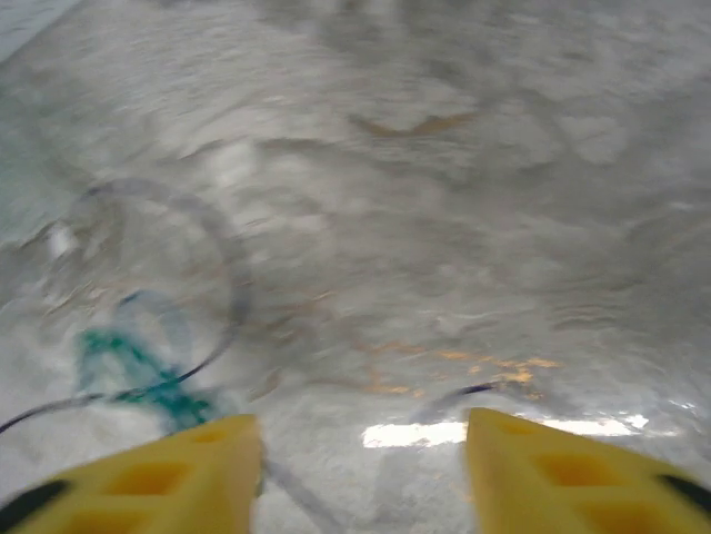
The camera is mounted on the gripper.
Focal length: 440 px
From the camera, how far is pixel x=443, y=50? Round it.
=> around 13 centimeters
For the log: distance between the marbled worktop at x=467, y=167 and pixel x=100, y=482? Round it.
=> around 11 centimeters
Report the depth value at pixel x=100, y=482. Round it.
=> around 6 centimeters
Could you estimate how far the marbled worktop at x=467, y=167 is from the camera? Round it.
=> around 13 centimeters
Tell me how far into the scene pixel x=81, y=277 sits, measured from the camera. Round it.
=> around 23 centimeters
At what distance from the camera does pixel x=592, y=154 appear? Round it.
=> around 11 centimeters
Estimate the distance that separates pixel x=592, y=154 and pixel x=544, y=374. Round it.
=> around 6 centimeters
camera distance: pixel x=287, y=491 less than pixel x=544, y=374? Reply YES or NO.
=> NO
